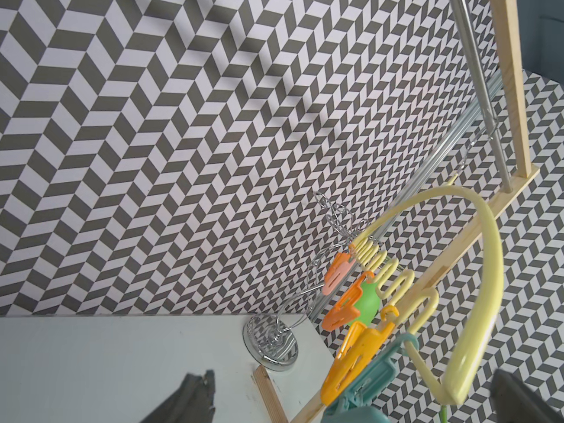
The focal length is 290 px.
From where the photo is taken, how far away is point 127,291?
55.8 cm

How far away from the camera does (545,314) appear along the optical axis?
552mm

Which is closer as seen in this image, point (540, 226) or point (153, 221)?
point (153, 221)

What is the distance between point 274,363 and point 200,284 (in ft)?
0.750

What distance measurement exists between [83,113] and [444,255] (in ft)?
1.633

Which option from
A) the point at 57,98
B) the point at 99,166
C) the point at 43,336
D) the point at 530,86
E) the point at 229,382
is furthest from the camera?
the point at 530,86

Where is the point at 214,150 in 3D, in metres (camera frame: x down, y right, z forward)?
(-0.089, -0.101, 0.490)

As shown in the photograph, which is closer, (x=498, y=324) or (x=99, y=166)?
(x=99, y=166)

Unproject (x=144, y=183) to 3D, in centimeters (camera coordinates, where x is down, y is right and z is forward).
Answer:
(-3.6, -19.2, 46.9)

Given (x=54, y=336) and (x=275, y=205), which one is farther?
(x=275, y=205)

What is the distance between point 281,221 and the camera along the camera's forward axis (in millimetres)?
657

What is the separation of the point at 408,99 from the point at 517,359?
1.998ft

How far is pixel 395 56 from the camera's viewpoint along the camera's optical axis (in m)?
0.536

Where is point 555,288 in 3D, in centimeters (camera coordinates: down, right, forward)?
(16.2, 61.4, 54.8)

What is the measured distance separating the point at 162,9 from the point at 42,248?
0.326 meters

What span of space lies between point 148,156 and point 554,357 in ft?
2.809

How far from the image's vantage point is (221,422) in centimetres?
50.7

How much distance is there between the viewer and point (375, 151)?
2.203 feet

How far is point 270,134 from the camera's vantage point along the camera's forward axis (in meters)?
0.516

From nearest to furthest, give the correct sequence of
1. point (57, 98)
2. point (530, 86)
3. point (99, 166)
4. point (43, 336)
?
1. point (57, 98)
2. point (99, 166)
3. point (43, 336)
4. point (530, 86)

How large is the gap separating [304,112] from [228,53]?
15.9 centimetres

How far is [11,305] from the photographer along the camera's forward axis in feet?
1.545

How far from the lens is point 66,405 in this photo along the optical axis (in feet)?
1.392
